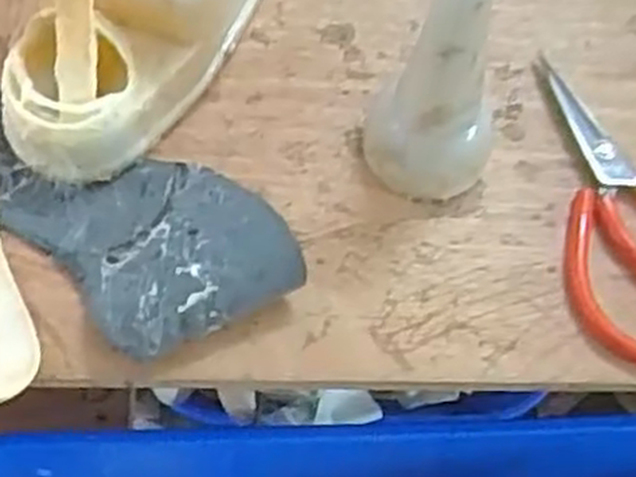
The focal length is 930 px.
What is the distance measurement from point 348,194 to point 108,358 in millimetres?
159

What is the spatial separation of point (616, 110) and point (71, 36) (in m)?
0.31

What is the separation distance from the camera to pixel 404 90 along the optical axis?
0.47m

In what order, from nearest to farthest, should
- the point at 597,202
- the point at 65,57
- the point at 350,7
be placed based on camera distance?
1. the point at 65,57
2. the point at 597,202
3. the point at 350,7

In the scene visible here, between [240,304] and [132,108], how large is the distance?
0.397 feet

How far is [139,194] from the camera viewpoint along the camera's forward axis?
1.626 feet

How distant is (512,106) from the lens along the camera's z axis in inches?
21.72

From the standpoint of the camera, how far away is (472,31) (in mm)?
432

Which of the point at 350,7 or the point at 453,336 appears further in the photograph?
the point at 350,7

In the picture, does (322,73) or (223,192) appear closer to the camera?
(223,192)

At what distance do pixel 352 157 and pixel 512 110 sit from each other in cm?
9.8

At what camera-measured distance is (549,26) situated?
22.77 inches

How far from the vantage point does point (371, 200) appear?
1.698ft

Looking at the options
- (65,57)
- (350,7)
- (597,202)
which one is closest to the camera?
(65,57)

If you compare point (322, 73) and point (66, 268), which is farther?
point (322, 73)

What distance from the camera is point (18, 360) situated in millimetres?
455

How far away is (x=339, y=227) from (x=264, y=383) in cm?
9.7

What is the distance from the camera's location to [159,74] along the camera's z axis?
49.9cm

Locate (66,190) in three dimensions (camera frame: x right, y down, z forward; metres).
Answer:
(-0.137, -0.027, 0.505)

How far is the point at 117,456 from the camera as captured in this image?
540 mm

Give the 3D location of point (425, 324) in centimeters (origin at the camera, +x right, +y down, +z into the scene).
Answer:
(5.5, 4.4, 48.4)

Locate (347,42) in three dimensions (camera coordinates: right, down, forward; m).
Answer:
(0.018, -0.117, 0.564)

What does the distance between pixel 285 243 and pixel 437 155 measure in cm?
9.7
